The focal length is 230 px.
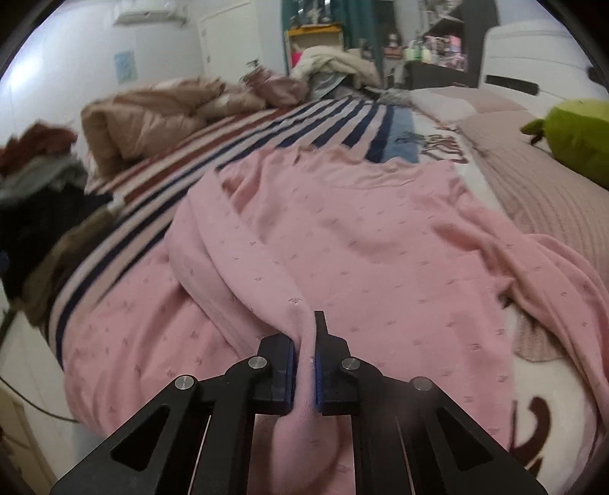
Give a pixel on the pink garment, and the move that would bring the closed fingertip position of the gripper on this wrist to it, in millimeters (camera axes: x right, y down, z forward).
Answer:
(343, 235), offset (37, -56, 71)

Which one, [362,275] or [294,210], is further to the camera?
[294,210]

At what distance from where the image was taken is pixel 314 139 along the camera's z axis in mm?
476

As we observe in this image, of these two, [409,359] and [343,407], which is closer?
[343,407]

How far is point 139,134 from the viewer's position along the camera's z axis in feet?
1.694

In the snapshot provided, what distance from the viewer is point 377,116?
0.653 m

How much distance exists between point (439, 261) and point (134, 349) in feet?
0.788

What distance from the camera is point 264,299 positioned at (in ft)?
0.410

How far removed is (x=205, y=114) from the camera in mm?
834

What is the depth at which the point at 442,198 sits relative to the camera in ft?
0.672

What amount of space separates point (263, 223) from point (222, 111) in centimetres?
92.9

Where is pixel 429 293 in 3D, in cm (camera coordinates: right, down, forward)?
(8.8, 2.3, 13.9)

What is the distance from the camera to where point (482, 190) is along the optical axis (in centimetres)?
25.4

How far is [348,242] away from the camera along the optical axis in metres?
0.194

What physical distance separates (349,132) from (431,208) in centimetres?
39.8

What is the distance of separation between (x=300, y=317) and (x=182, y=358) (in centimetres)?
8.8

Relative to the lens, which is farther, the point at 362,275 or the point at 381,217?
the point at 381,217

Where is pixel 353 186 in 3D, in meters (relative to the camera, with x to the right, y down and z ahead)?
(0.066, -0.087, 0.270)
